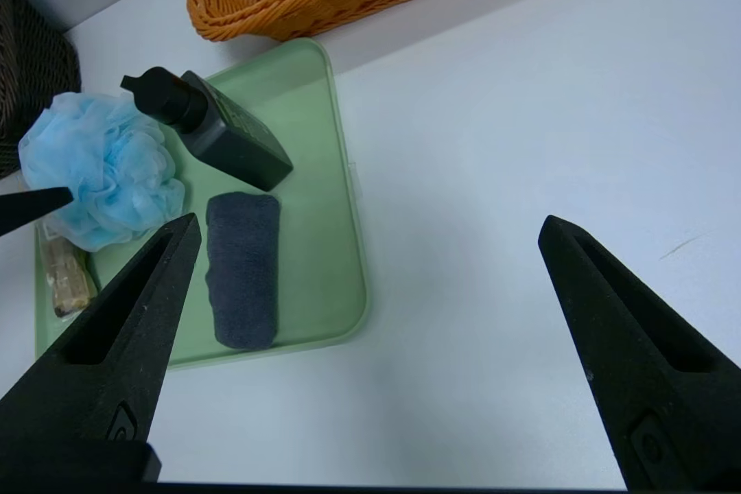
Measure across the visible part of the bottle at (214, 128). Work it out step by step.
Real span: about 13.8 cm
Edges: (140, 76), (283, 178)
Span in the image = sqrt((283 - 140)^2 + (178 - 76)^2) = 176 px
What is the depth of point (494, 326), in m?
0.306
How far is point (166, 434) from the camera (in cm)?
40.3
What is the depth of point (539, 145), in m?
0.313
